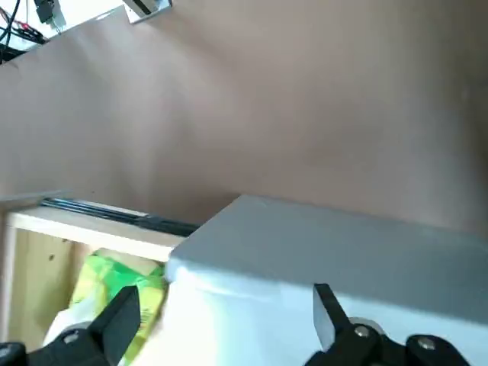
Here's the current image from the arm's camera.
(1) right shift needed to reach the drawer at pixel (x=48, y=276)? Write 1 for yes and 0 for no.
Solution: 0
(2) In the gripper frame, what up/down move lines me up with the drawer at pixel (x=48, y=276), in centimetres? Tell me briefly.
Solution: You'd move 8.2 cm down.
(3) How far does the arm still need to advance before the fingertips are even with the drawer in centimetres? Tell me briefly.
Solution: Estimated 19.5 cm.
